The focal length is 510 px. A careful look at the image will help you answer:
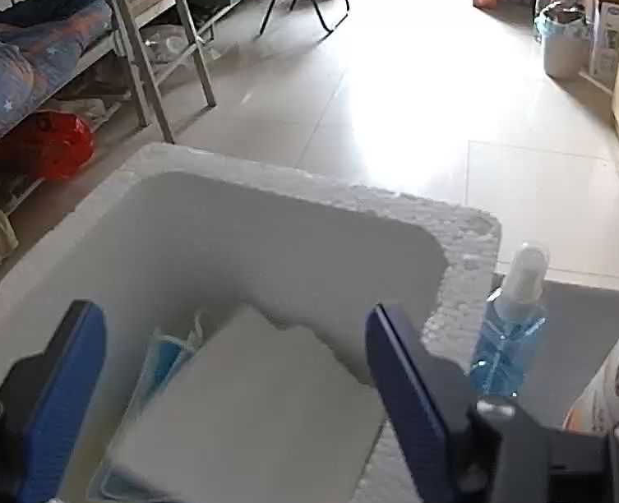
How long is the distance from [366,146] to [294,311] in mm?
1605

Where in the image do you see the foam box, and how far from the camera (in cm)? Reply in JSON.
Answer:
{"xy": [292, 213], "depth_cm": 20.4}

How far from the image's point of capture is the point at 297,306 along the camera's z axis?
9.42 inches

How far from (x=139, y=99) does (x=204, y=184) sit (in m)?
1.902

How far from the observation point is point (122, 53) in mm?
1735

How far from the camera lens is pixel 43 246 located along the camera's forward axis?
18.7cm

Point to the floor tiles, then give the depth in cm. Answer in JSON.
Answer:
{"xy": [407, 114], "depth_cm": 191.2}

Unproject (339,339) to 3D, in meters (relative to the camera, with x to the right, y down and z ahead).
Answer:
(0.015, 0.042, 0.241)

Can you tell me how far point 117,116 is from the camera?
6.715 feet

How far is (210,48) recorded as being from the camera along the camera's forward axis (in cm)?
249.9

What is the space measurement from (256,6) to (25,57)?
206.9 cm

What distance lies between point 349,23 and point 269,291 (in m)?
2.701

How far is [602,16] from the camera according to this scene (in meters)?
1.775

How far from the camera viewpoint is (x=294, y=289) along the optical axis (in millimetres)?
232

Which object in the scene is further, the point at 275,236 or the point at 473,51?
the point at 473,51

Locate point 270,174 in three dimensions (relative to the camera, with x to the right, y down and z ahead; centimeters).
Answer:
(-1.6, -3.2, 20.8)

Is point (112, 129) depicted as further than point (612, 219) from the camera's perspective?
Yes

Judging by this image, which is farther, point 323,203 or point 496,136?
point 496,136

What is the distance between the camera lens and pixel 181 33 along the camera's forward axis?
2022mm
